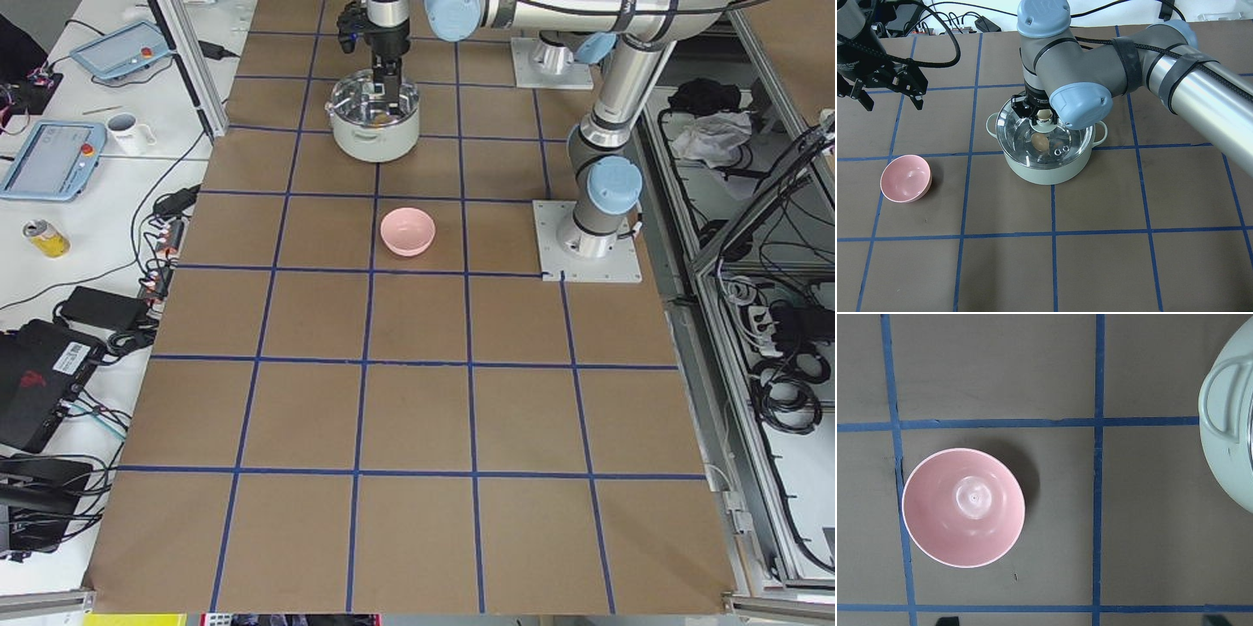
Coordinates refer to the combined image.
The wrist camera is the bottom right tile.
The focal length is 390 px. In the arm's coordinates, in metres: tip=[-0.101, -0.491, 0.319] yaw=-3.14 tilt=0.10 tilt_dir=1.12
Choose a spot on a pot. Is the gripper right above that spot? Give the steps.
Pot: pixel (1229, 448)
Spot straight below the gripper: (1069, 479)
Error right in the image ≈ 0.153 m
Error up in the image ≈ 0.046 m
Image right, in the arm's axes = (cos(yaw), sin(yaw)) = (cos(-3.14), sin(-3.14)) = (-1.000, -0.002)
Image up, in the arm's axes = (-sin(yaw), cos(yaw)) = (0.002, -1.000)
Move = error right × image right + error up × image up = 0.153 × (-1.000, -0.002) + 0.046 × (0.002, -1.000) = (-0.153, -0.046) m
New position = tip + move = (-0.101, -0.491) + (-0.153, -0.046) = (-0.254, -0.537) m
Length of the move = √((-0.153)² + (-0.046)²) = 0.160 m
Lined up (within 0.02 m)? 0.160 ≥ 0.02, so no
